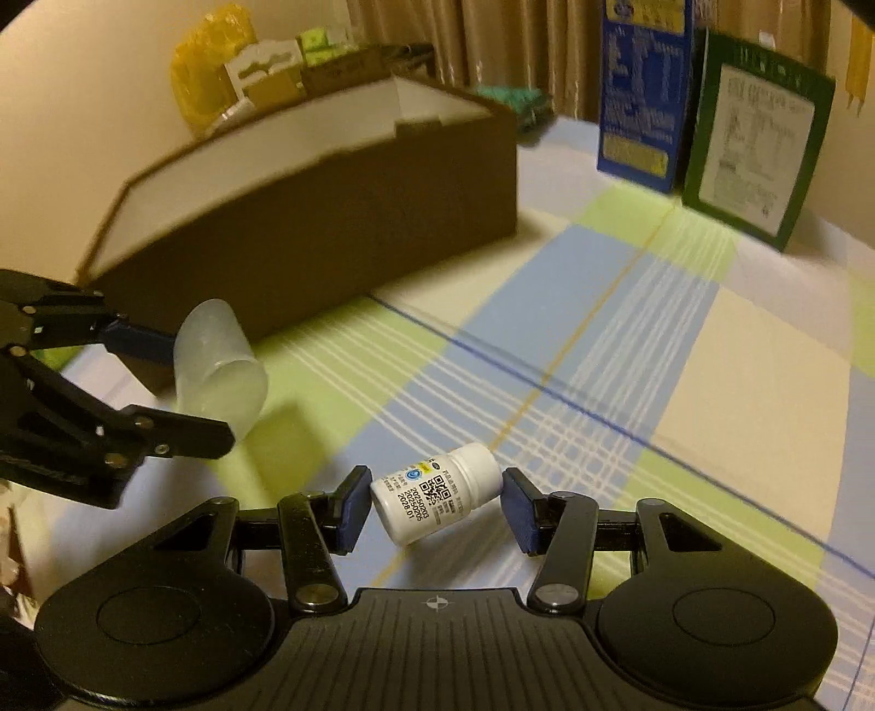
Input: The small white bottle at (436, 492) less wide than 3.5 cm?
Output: Yes
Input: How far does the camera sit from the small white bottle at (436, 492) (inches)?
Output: Close to 5 in.
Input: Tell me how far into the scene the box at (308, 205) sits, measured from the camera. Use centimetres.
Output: About 24 cm from the camera.
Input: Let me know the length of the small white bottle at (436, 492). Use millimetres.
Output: 43 mm or so.
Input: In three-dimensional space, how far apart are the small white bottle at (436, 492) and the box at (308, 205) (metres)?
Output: 0.20 m or so.
